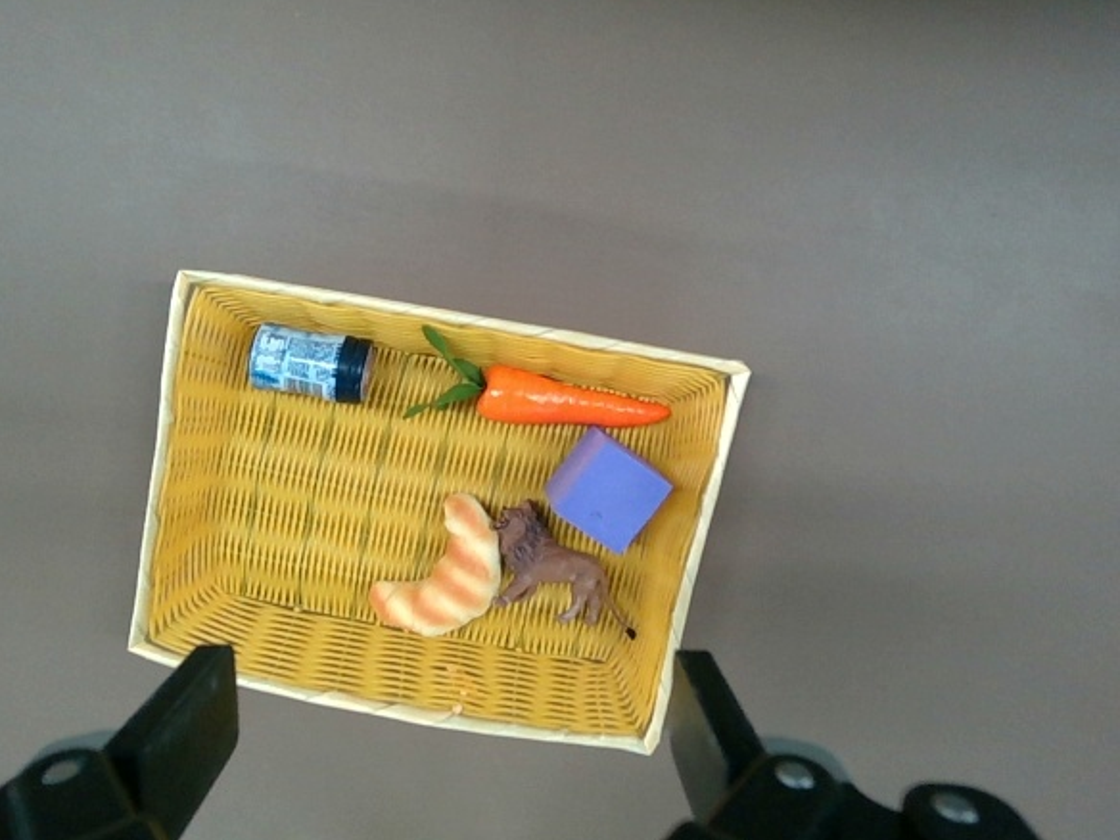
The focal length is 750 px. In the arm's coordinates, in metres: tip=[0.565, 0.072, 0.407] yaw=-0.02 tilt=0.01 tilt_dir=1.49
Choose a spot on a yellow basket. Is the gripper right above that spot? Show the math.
Yellow basket: at (290, 499)
Where the gripper would land: (490, 421)
Offset right in the picture ≈ -0.156 m
Offset up in the picture ≈ -0.064 m
Picture right, in the arm's axes = (cos(yaw), sin(yaw)) = (cos(-0.02), sin(-0.02)) = (1.000, -0.020)
Picture up, in the arm's axes = (-sin(yaw), cos(yaw)) = (0.020, 1.000)
Move = offset right * picture right + offset up * picture up = -0.156 * (1.000, -0.020) + (-0.064) * (0.020, 1.000) = (-0.157, -0.061) m
New position = tip + move = (0.565, 0.072) + (-0.157, -0.061) = (0.408, 0.011) m
Length of the move = sqrt((-0.157)^2 + (-0.061)^2) = 0.168 m
Lined up (within 0.02 m)? 0.168 >= 0.02, so no
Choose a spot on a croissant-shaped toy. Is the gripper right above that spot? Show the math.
Croissant-shaped toy: at (436, 605)
Where the gripper would land: (490, 421)
Offset right in the picture ≈ -0.041 m
Offset up in the picture ≈ -0.137 m
Picture right, in the arm's axes = (cos(yaw), sin(yaw)) = (cos(-0.02), sin(-0.02)) = (1.000, -0.020)
Picture up, in the arm's axes = (-sin(yaw), cos(yaw)) = (0.020, 1.000)
Move = offset right * picture right + offset up * picture up = -0.041 * (1.000, -0.020) + (-0.137) * (0.020, 1.000) = (-0.044, -0.136) m
New position = tip + move = (0.565, 0.072) + (-0.044, -0.136) = (0.521, -0.064) m
Length of the move = sqrt((-0.044)^2 + (-0.136)^2) = 0.143 m
Lined up (within 0.02 m)? 0.143 >= 0.02, so no
